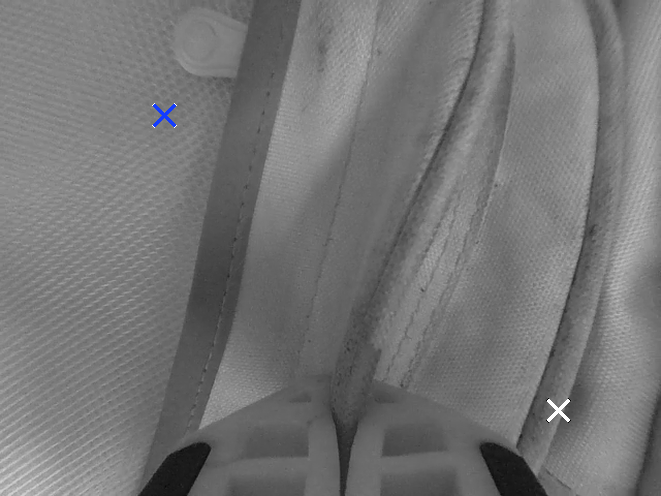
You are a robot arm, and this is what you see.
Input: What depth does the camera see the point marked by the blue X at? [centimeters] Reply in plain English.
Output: The distance between the lens and the point marked by the blue X is 9.1 cm.
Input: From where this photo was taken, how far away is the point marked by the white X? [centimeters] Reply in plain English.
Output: In camera coordinates, the point marked by the white X has a depth of 9.0 cm.
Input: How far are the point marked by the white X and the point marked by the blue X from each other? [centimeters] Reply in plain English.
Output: The straight-line distance between the point marked by the white X and the point marked by the blue X is 11.0 cm.
